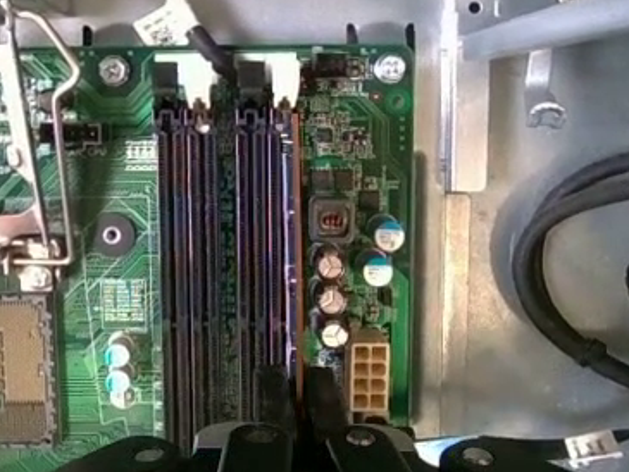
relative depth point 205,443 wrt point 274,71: -41 millimetres
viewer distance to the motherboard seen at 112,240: 179 millimetres
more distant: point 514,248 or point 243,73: Point 514,248
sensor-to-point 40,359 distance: 180 millimetres
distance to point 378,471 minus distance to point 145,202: -70 millimetres
